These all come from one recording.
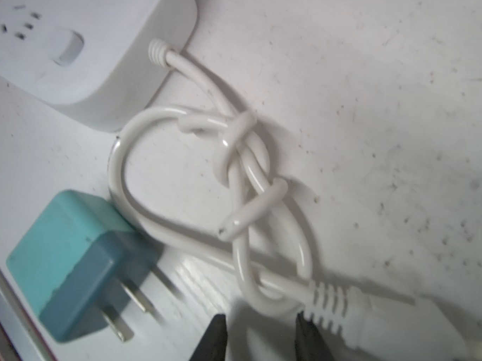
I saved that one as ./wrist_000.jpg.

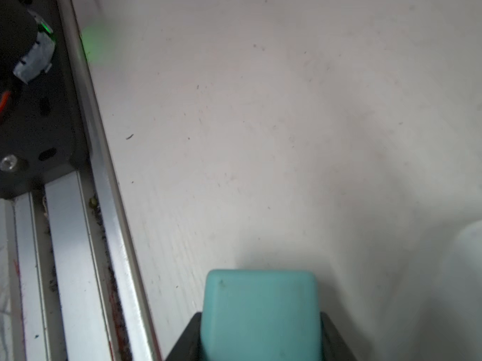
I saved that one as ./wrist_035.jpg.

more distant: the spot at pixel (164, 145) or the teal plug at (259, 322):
The spot at pixel (164, 145)
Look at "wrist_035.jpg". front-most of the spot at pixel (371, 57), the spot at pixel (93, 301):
The spot at pixel (93, 301)
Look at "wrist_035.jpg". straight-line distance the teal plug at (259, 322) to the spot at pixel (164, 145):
11.5 cm
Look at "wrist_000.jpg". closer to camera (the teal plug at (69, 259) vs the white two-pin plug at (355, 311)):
The white two-pin plug
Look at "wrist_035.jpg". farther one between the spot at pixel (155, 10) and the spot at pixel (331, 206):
The spot at pixel (155, 10)
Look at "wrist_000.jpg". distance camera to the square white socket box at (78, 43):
11.8 cm
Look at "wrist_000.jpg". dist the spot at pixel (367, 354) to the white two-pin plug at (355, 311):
2.9 cm
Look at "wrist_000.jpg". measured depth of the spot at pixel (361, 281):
9.2 cm
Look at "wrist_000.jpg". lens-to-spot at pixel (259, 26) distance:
13.4 cm
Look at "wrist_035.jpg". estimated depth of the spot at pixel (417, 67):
14.8 cm
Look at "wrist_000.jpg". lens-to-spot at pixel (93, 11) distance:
12.3 cm
